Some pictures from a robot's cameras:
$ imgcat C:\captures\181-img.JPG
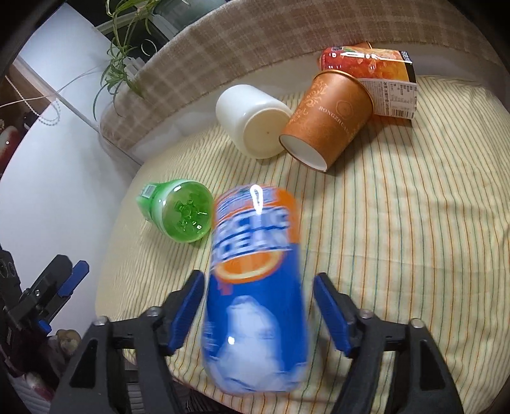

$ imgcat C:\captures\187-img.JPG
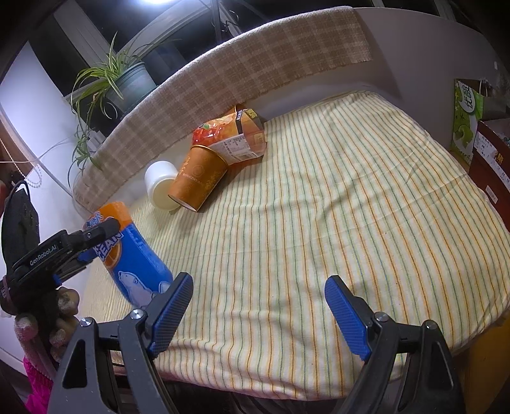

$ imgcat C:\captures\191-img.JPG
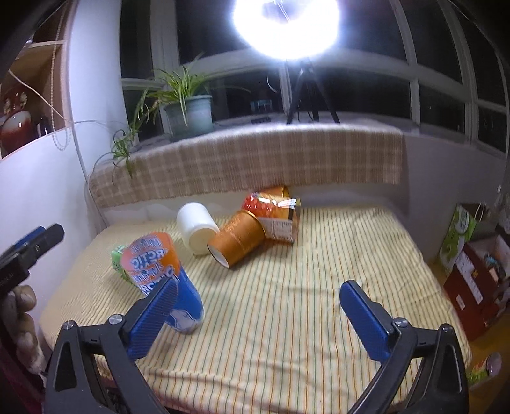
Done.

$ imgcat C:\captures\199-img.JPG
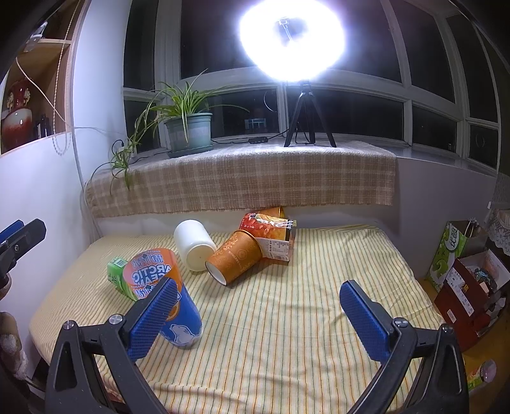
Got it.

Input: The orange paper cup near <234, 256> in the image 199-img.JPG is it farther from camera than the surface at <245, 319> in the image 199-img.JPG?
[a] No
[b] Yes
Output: b
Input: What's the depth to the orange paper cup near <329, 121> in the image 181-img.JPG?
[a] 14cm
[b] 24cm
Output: a
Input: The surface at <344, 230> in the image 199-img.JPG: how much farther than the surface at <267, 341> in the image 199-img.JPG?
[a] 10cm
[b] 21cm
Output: b
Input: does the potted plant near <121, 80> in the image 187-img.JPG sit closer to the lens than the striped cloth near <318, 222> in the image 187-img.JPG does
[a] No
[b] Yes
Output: a
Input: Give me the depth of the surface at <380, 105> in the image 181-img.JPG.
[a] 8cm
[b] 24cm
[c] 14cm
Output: c
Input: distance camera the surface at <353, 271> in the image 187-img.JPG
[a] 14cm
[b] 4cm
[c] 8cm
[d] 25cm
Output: a
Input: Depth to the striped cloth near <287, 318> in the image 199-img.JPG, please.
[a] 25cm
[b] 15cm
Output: a
